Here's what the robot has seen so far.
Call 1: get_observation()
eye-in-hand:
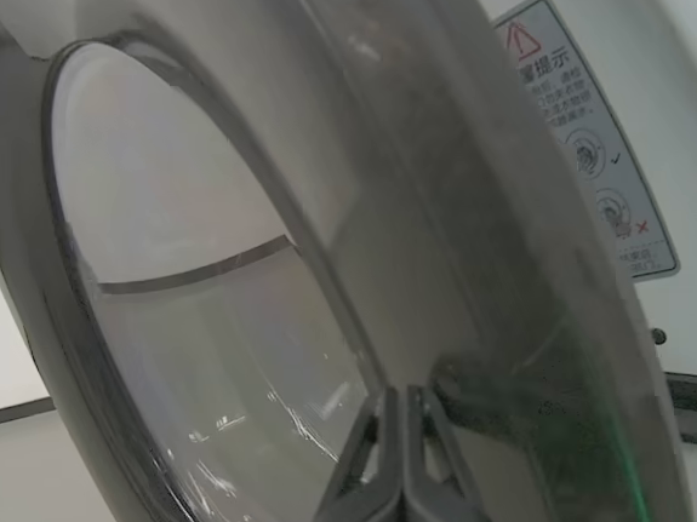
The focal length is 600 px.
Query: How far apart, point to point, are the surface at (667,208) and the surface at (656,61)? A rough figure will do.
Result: 0.04 m
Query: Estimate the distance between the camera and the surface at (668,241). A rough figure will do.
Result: 0.15 m
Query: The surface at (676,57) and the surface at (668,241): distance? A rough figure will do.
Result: 0.05 m
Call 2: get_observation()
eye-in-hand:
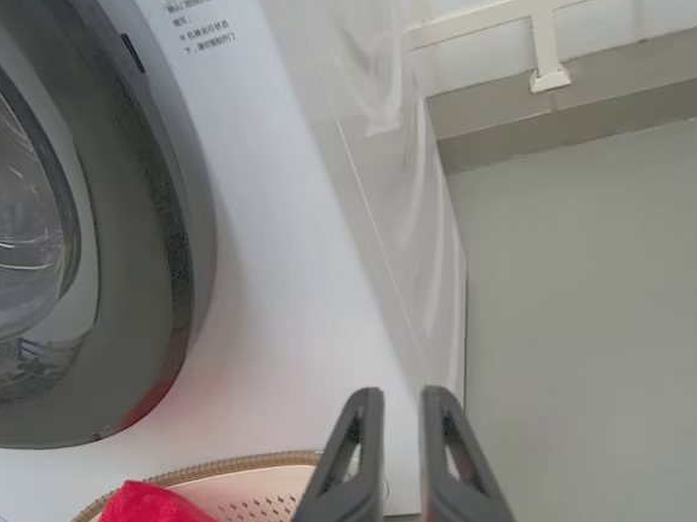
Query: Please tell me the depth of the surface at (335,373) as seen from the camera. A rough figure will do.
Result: 0.44 m
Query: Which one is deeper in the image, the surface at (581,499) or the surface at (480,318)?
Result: the surface at (480,318)
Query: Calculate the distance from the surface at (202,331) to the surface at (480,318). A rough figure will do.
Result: 0.44 m
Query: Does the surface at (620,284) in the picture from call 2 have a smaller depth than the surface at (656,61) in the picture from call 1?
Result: no
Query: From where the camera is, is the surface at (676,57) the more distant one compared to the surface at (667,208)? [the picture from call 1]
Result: no
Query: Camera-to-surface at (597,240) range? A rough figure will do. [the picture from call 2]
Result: 0.82 m
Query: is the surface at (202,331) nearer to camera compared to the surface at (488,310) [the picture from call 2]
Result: yes
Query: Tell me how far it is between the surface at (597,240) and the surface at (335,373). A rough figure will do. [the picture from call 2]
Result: 0.54 m
